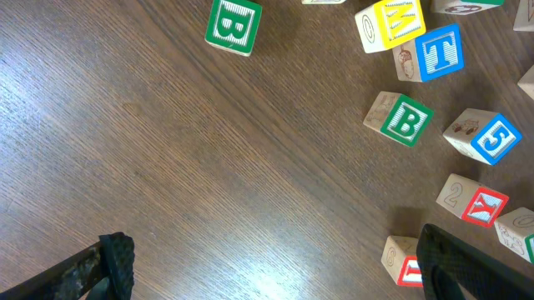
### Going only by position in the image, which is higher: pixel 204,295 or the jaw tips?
the jaw tips

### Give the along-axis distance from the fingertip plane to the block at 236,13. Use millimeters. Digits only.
117

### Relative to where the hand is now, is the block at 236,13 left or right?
left

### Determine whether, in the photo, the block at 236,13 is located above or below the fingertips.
above

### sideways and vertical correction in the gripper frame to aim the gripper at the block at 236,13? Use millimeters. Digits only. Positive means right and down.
(-19, -75)

